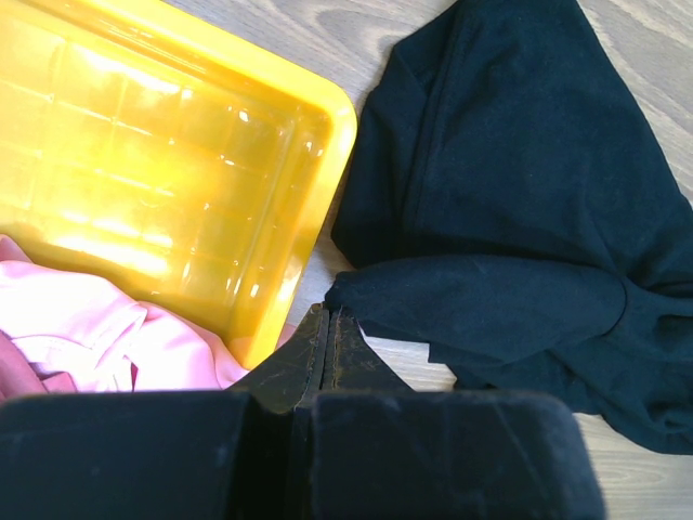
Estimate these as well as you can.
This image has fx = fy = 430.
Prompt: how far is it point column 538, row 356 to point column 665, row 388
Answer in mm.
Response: 173 mm

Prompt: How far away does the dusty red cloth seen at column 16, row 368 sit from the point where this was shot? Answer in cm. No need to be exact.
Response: Around 21 cm.

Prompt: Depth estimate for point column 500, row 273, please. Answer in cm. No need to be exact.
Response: I'd say 28 cm.

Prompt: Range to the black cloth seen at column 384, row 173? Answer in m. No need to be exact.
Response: Around 0.26 m.

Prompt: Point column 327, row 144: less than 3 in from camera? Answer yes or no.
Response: no

